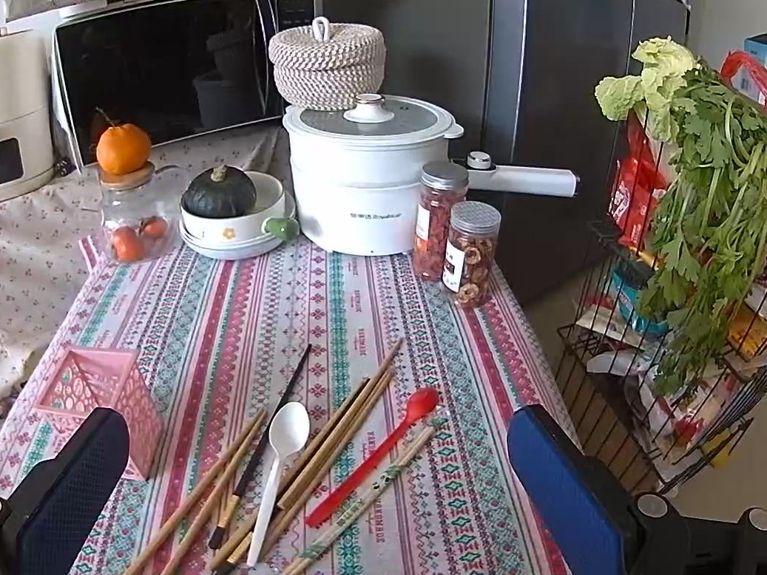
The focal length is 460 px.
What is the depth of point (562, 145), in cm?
73.3
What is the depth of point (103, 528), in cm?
31.4
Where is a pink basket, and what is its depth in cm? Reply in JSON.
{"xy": [89, 379], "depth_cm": 37.6}
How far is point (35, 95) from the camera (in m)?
0.63
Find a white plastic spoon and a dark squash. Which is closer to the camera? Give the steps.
White plastic spoon: at (290, 426), depth ~ 39.7 cm
Dark squash: at (220, 192), depth ~ 59.6 cm
Compare the depths: 39.7 < 59.6
Closer to the camera: white plastic spoon
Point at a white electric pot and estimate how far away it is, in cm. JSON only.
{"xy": [360, 159], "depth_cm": 52.2}
